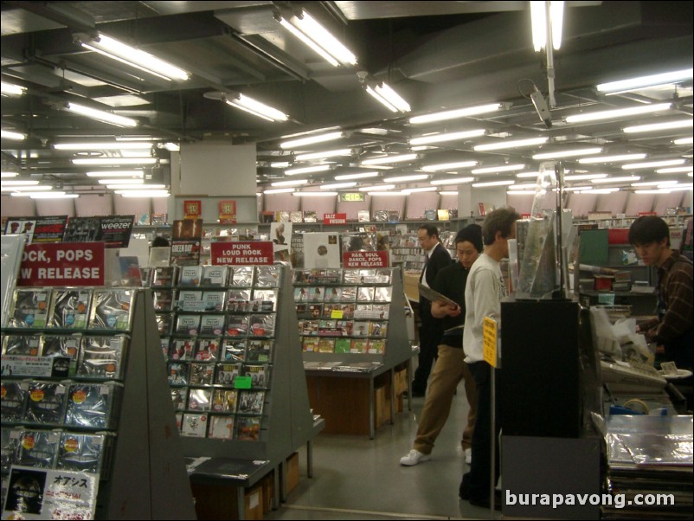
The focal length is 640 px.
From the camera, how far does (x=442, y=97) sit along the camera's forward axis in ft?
28.3

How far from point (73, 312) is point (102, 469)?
0.76 metres

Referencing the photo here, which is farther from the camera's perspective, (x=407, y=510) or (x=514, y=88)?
(x=514, y=88)

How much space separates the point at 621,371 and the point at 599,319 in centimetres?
28

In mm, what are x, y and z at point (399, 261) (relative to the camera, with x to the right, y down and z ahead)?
(1383, 34, 16984)

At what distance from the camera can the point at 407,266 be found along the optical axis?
58.3 feet

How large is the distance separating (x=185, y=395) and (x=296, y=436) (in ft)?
2.77

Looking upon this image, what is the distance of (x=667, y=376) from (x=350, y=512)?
1874 millimetres

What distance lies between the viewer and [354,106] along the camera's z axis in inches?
365

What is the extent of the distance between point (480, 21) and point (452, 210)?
14847 millimetres

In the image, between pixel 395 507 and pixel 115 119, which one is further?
pixel 115 119

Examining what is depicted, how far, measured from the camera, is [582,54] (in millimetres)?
7082

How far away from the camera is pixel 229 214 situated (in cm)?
1073

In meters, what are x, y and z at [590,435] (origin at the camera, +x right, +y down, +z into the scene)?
(1.04, 0.75, 2.75)

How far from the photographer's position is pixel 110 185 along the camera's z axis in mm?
17031

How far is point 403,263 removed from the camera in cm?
1742

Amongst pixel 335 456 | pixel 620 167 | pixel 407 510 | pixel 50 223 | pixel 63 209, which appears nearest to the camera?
pixel 50 223

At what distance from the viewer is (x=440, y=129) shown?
442 inches

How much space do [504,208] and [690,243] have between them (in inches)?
42.0

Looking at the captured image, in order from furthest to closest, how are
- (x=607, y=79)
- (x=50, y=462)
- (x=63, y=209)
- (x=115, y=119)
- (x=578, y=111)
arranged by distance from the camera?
(x=63, y=209) → (x=578, y=111) → (x=115, y=119) → (x=607, y=79) → (x=50, y=462)

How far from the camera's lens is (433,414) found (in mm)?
4918

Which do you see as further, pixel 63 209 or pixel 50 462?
pixel 63 209

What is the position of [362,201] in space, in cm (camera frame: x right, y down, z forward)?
(59, -230, 2495)
